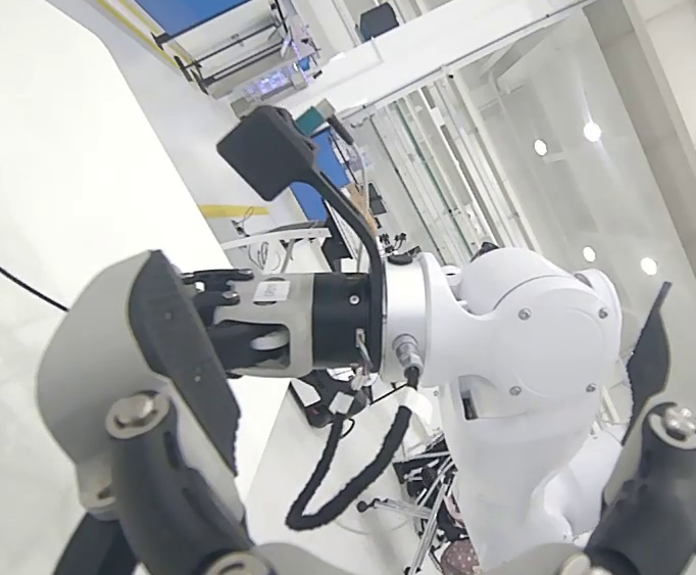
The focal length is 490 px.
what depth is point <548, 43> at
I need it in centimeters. approx. 454.3 cm
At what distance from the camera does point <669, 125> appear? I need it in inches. approx. 149.8 in
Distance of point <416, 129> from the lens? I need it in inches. approx. 217.5 in
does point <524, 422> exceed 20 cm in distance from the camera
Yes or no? yes
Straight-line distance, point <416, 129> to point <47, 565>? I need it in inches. approx. 224.4 in
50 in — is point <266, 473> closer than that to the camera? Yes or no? no
